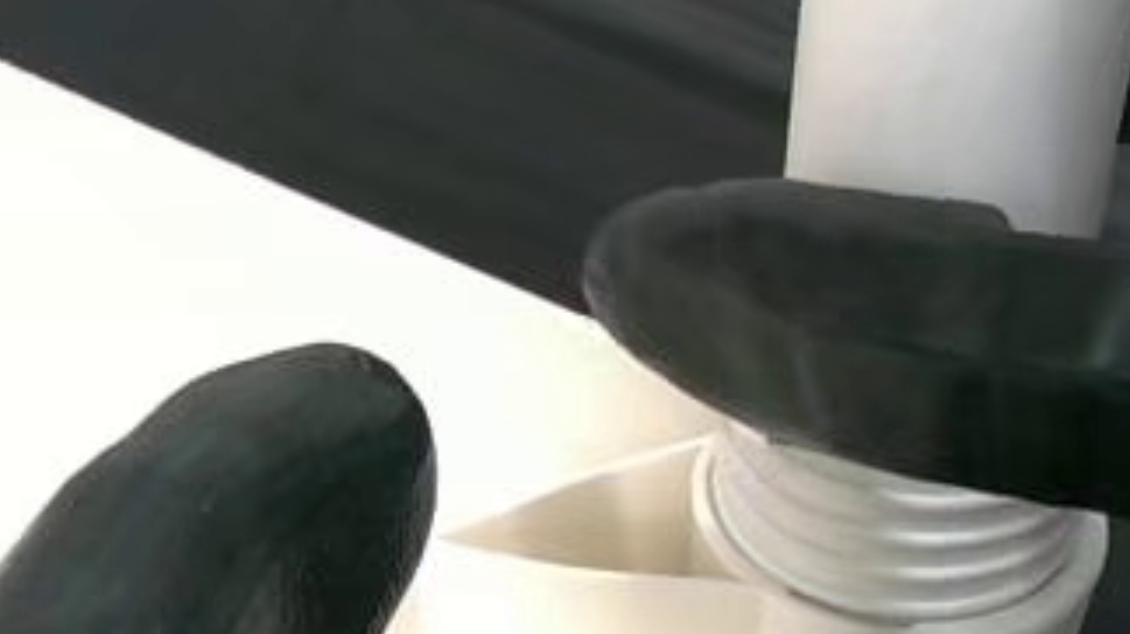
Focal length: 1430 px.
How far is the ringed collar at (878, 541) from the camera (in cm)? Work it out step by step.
True size ~ 4.9 cm
Endpoints: (693, 494), (1049, 586)
Size in the image = sqrt((1049 - 693)**2 + (586 - 494)**2) = 368 px
Distance = focal length * true size / size in the image = 1430 * 4.9 / 368 = 19.0 cm
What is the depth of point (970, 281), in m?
0.126
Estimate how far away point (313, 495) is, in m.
0.076
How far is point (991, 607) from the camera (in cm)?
18.1
